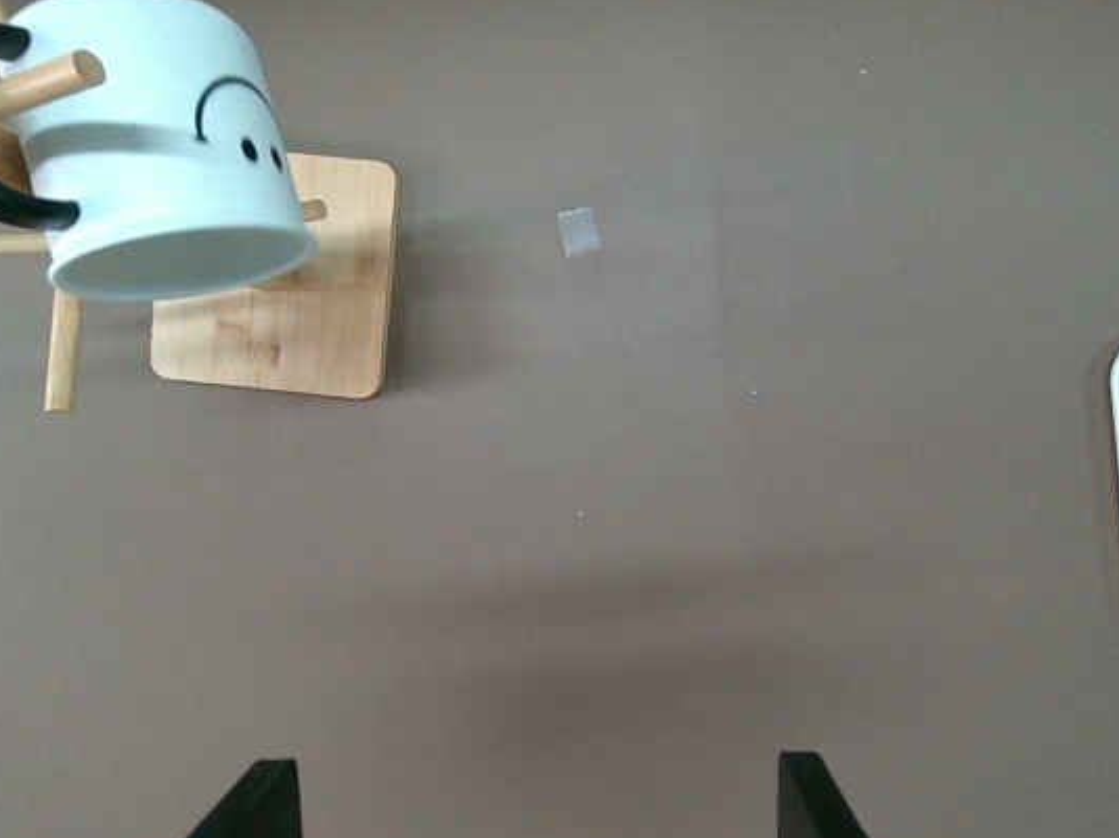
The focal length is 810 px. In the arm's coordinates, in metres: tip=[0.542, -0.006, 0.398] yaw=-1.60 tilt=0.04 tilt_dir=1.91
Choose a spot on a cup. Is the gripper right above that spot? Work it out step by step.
Cup: pixel (162, 197)
Where the gripper would land: (604, 497)
Gap right in the picture ≈ -0.130 m
Gap up in the picture ≈ 0.141 m
Picture right, in the arm's axes = (cos(yaw), sin(yaw)) = (cos(-1.60), sin(-1.60)) = (-0.029, -1.000)
Picture up, in the arm's axes = (-sin(yaw), cos(yaw)) = (1.000, -0.029)
Move = gap right · picture right + gap up · picture up = -0.130 · (-0.029, -1.000) + 0.141 · (1.000, -0.029) = (0.145, 0.126) m
Target = tip + move = (0.542, -0.006) + (0.145, 0.126) = (0.687, 0.120) m
Distance to move = √(0.145² + 0.126²) = 0.192 m
Lined up (within 0.02 m)? 0.192 ≥ 0.02, so no
